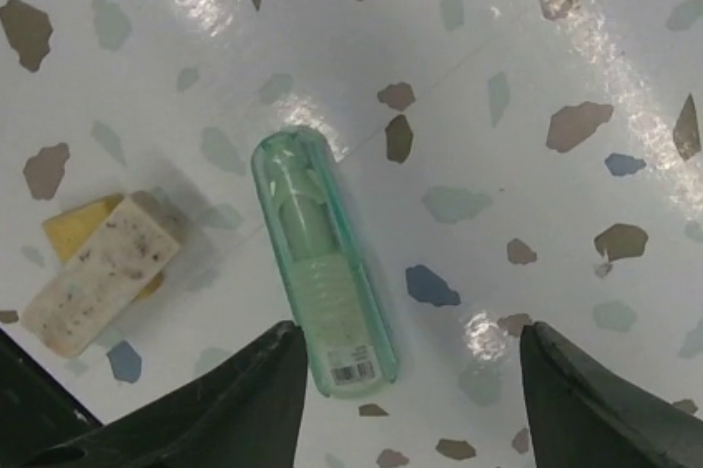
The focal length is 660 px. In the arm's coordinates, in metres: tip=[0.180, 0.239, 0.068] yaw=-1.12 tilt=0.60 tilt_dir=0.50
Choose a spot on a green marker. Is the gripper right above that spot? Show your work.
Green marker: pixel (316, 253)
Where the gripper would land: (419, 264)
Error right in the image ≈ -0.030 m
Error up in the image ≈ 0.007 m
Image right, in the arm's axes = (cos(yaw), sin(yaw)) = (cos(-1.12), sin(-1.12)) = (0.436, -0.900)
Image up, in the arm's axes = (-sin(yaw), cos(yaw)) = (0.900, 0.436)
Move = error right * image right + error up * image up = -0.030 * (0.436, -0.900) + 0.007 * (0.900, 0.436) = (-0.007, 0.030) m
New position = tip + move = (0.180, 0.239) + (-0.007, 0.030) = (0.173, 0.269) m
Length of the move = sqrt((-0.007)^2 + 0.030^2) = 0.031 m
Lined up (within 0.02 m)? 0.031 >= 0.02, so no
